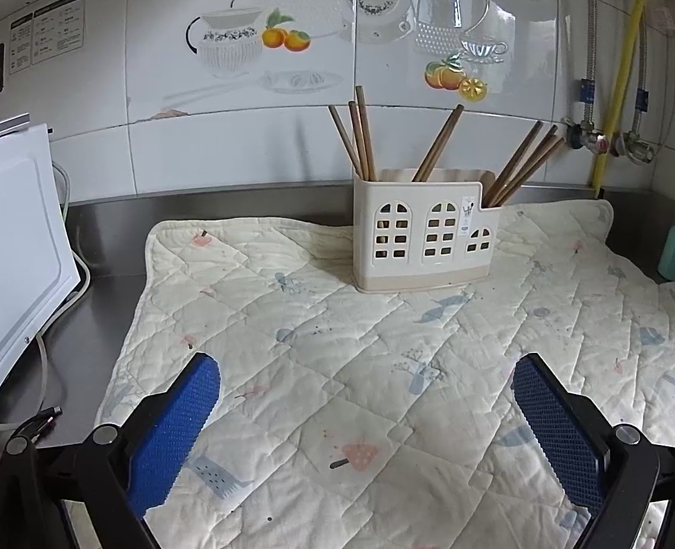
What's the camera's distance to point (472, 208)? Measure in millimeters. 423
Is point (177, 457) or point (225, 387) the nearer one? point (177, 457)
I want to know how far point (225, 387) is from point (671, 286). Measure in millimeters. 635
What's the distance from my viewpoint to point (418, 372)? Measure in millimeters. 332
